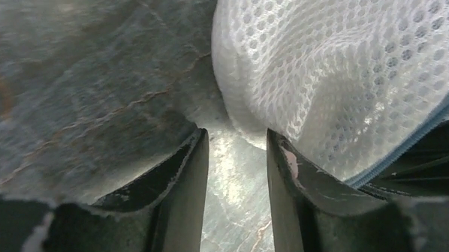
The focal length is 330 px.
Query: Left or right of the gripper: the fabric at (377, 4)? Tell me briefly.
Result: right
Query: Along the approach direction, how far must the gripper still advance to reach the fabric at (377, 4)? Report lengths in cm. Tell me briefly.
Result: Around 1 cm to go.
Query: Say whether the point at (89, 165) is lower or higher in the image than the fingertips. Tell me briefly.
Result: The point at (89, 165) is lower in the image.
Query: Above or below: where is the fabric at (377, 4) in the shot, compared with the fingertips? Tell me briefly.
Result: The fabric at (377, 4) appears above the fingertips in the shot.
